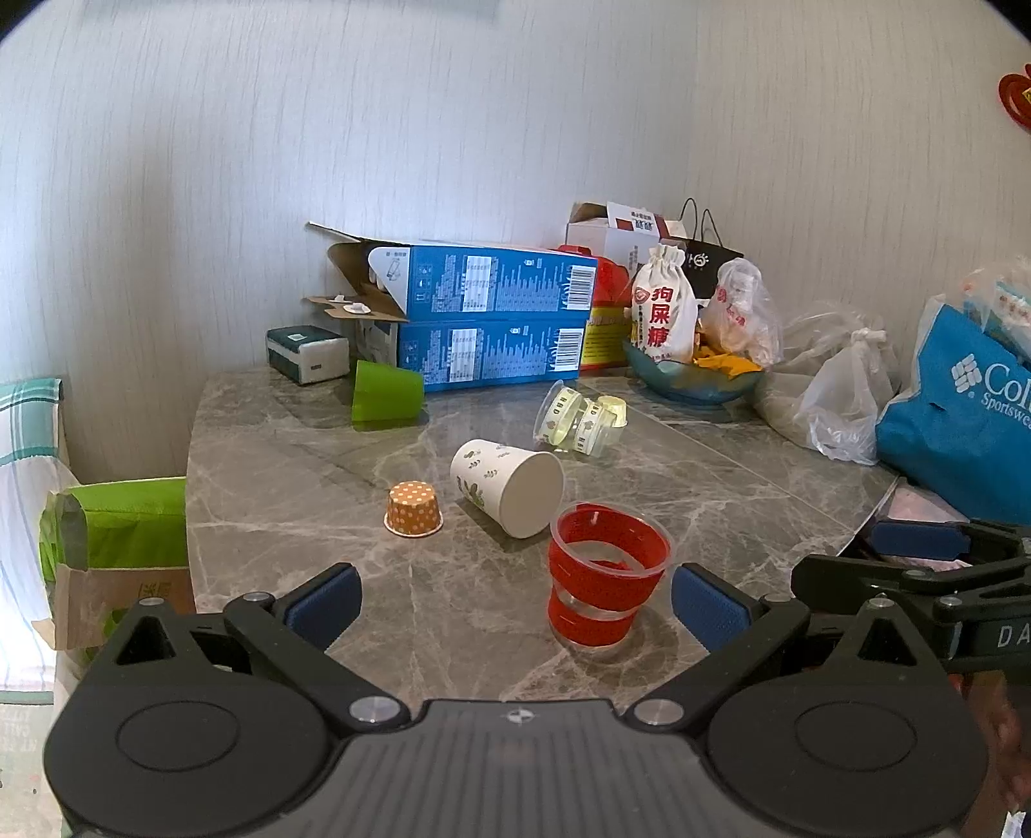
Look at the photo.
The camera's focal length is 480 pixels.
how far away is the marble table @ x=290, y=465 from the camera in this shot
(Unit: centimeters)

45.0 centimeters

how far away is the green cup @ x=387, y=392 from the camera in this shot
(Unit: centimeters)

53.3 centimeters

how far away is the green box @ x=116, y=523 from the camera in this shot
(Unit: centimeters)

34.9 centimeters

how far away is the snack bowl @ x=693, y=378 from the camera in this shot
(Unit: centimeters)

66.4 centimeters

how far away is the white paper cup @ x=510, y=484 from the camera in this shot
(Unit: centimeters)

35.2 centimeters

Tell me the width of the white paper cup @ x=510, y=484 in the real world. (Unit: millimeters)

62 millimeters

